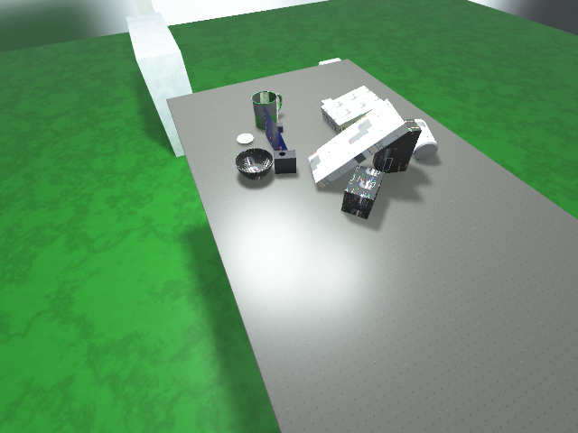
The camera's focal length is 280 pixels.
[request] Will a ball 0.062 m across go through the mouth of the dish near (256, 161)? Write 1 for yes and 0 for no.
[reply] 1
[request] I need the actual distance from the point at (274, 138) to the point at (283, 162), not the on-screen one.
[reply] 0.104 m
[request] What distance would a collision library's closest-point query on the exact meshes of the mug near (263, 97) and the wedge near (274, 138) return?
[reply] 0.030 m
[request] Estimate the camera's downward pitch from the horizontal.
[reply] 51 deg
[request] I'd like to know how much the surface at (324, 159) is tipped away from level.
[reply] 38 deg
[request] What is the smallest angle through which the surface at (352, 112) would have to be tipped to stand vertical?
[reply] 77 deg
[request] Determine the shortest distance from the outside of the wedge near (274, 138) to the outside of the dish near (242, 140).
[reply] 0.043 m
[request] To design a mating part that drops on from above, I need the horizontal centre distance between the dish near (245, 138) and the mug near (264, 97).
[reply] 0.119 m
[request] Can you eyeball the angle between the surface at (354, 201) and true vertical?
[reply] 0 deg
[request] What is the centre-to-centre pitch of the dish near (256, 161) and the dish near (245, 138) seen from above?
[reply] 0.158 m
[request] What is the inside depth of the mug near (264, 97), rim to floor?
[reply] 0.088 m
